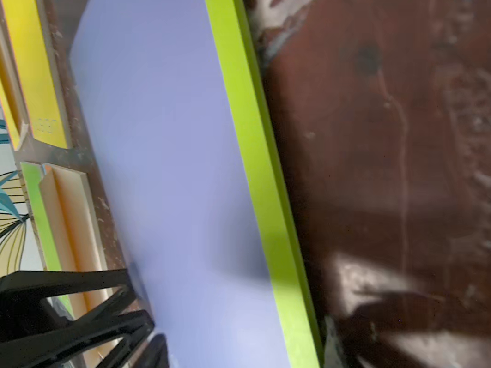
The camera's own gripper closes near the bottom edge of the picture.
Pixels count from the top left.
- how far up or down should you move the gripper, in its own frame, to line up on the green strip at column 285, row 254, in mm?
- 22 millimeters up.
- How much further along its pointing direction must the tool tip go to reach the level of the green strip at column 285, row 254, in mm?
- ~15 millimeters.
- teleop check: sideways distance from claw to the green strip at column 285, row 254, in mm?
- 13 millimeters to the right.
